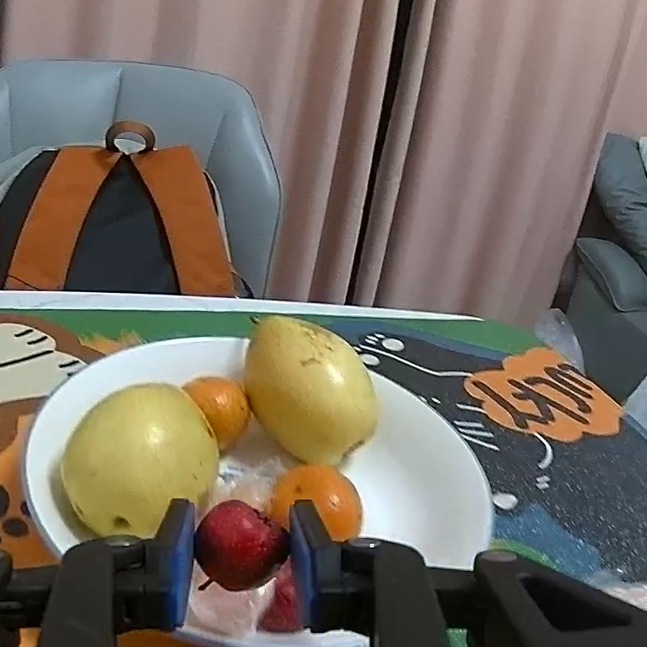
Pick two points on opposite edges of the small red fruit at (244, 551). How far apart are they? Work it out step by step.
Physical size ~ 2.1 cm
Endpoints: (204, 518), (272, 574)
Apparent size = sqrt((272 - 204)**2 + (574 - 518)**2) = 88 px
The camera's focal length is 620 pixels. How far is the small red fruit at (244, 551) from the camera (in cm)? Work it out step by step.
Depth = focal length * physical size / apparent size = 620 * 2.1 / 88 = 14.8 cm
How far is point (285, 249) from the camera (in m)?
1.660
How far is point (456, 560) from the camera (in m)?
0.228
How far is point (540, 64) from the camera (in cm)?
149.3
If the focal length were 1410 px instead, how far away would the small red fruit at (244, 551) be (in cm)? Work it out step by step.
Depth = focal length * physical size / apparent size = 1410 * 2.1 / 88 = 33.6 cm
